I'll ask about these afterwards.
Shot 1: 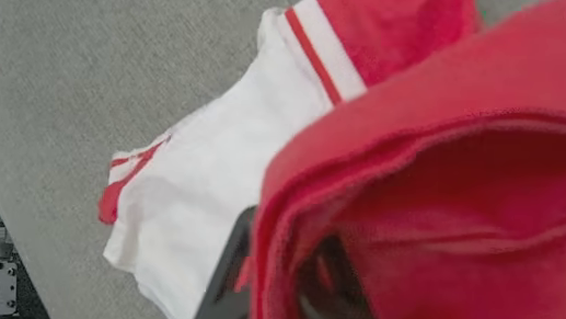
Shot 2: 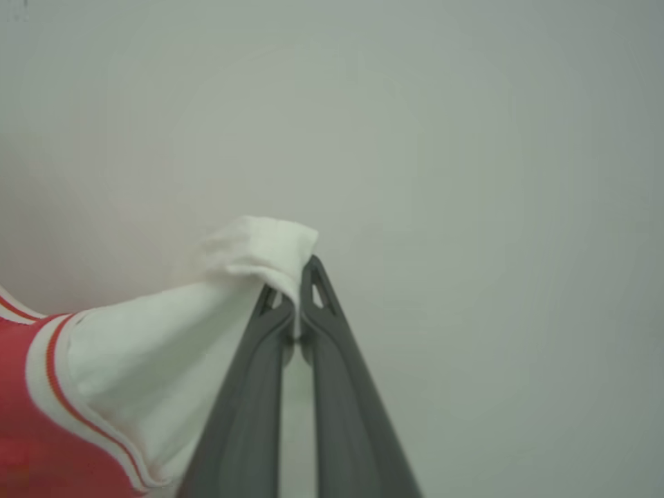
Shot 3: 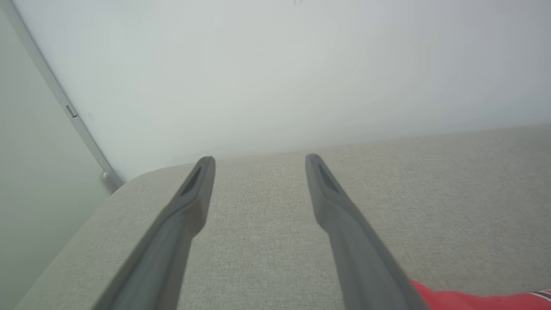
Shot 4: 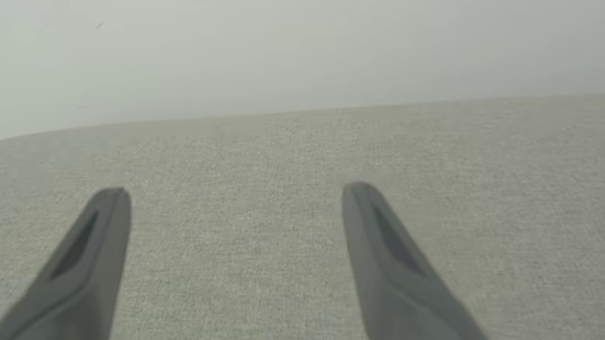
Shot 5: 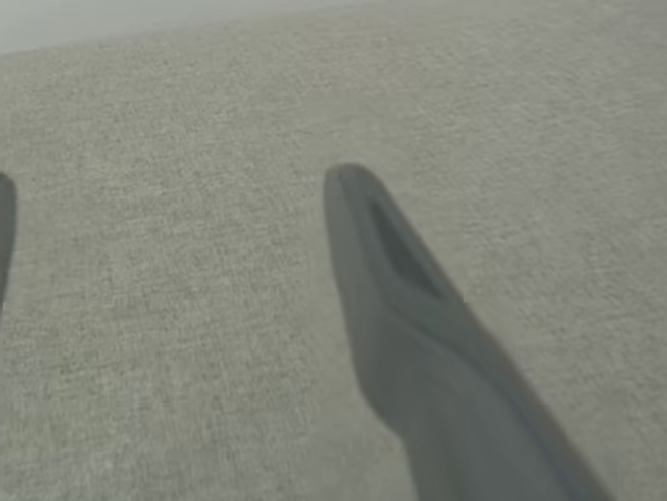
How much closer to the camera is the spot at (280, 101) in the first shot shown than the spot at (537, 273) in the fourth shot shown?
78 millimetres
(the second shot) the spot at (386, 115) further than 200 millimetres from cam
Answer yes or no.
Yes
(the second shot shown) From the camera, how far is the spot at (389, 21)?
Approx. 251 millimetres
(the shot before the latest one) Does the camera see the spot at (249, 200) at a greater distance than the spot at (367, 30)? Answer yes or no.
No
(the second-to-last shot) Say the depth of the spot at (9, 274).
Approx. 304 millimetres
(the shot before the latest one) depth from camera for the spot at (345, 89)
Approx. 673 millimetres
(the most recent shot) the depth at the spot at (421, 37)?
Approx. 368 millimetres
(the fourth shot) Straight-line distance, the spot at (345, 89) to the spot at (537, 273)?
Approx. 436 millimetres
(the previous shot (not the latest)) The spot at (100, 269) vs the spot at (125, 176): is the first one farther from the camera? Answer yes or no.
No
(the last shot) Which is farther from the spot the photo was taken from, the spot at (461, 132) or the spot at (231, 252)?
The spot at (461, 132)
